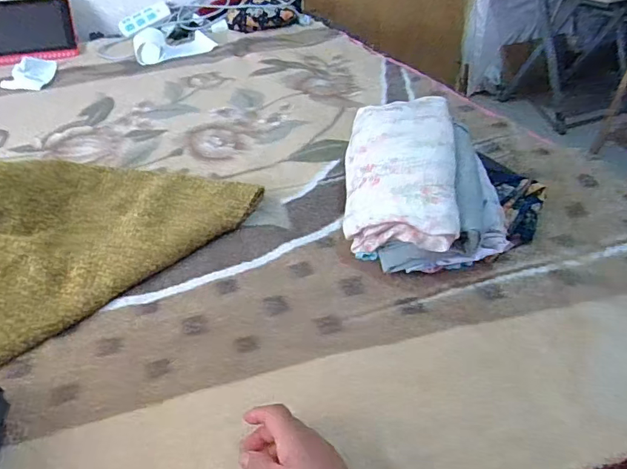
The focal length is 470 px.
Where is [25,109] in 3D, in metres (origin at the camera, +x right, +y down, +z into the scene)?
(-0.727, -0.317, 1.152)

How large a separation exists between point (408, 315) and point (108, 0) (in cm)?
153.0

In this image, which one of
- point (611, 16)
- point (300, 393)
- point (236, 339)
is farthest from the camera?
point (611, 16)

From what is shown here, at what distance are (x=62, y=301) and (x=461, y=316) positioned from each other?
0.516 m

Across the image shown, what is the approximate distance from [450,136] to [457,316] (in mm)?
265

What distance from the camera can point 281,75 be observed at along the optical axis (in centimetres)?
125.7

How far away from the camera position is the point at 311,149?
932mm

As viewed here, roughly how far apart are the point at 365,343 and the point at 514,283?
0.230 m

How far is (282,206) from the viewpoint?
0.798 m

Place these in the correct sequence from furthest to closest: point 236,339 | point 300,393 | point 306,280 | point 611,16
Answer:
point 611,16, point 306,280, point 236,339, point 300,393

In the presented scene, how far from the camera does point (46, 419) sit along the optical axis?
1.660 feet

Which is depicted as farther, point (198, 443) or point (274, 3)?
point (274, 3)

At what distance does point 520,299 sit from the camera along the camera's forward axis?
24.11 inches

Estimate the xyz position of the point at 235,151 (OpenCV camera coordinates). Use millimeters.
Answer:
(-160, -171, 958)

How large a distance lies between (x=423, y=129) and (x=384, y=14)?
1839mm

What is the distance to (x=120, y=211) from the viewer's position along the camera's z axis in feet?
2.503

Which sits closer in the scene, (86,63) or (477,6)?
(86,63)

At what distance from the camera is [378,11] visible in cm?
227.0

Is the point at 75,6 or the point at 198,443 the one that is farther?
the point at 75,6

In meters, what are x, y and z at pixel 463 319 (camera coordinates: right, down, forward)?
(0.185, 0.105, 0.586)

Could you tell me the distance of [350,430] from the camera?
47.1 centimetres

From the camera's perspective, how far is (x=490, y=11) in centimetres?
220.2

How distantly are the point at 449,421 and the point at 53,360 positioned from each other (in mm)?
465
